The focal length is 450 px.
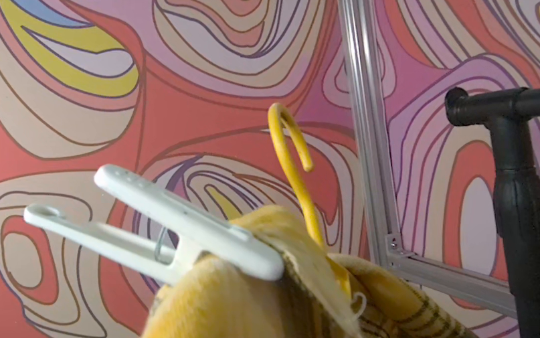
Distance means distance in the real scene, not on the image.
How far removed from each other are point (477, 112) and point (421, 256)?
433mm

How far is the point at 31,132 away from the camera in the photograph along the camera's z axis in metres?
0.579

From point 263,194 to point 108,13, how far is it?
1.184 feet

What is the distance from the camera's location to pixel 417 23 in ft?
2.407

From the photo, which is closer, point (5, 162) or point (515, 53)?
point (5, 162)

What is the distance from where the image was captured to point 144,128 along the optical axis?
65.9cm

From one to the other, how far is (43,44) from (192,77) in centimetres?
23.1

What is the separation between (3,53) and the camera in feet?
1.826

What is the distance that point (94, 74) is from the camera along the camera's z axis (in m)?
0.620

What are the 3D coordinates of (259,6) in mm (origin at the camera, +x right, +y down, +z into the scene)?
(-24, -246, 742)

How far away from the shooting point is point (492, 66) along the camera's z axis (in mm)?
665

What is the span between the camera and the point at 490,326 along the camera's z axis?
2.413ft

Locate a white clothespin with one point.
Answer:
(203, 231)

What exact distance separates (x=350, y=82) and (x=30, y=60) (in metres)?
0.521

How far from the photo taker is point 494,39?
0.654m

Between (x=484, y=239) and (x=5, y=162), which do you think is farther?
(x=484, y=239)

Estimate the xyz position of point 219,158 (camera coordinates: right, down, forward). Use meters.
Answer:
(-0.086, -0.016, 0.717)

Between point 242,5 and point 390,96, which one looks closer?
point 242,5
